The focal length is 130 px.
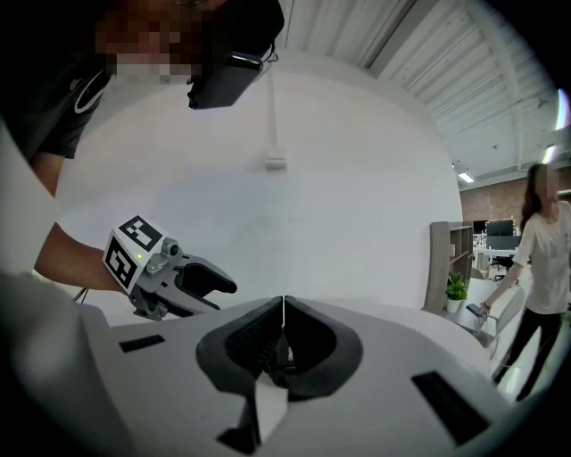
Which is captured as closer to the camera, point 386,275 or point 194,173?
point 194,173

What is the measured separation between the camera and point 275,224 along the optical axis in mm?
536

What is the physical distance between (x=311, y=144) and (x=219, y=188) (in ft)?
1.521

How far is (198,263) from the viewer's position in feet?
0.697

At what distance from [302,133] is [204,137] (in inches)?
18.11

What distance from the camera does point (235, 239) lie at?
0.515 metres

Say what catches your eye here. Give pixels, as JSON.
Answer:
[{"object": "cable box", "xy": [275, 162]}, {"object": "potted plant", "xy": [455, 290]}]

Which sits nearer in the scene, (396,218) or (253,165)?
(253,165)

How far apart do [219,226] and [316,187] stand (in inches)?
17.05

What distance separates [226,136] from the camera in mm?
519

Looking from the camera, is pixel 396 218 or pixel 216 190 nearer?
pixel 216 190

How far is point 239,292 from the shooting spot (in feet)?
1.675

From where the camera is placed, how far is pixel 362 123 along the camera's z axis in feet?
2.009

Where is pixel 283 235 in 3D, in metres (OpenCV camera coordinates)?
(-0.007, 0.028, 0.539)

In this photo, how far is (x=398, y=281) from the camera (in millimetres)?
606

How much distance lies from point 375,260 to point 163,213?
1011mm

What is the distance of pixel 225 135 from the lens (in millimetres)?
518

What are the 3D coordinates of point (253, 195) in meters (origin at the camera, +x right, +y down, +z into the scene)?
(-0.126, -0.131, 0.529)
